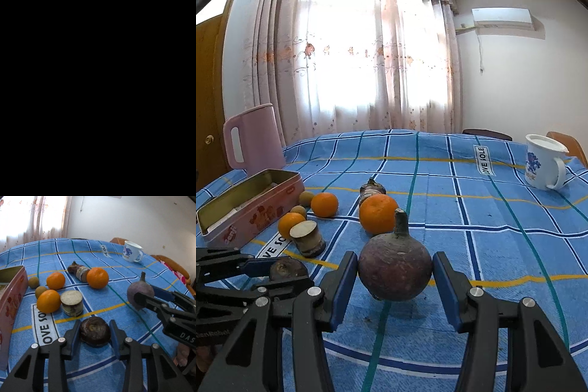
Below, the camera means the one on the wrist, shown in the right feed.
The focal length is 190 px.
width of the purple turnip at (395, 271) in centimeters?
Maybe 4.5 centimetres.
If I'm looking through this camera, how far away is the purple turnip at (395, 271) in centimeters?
Its depth is about 10.1 centimetres.
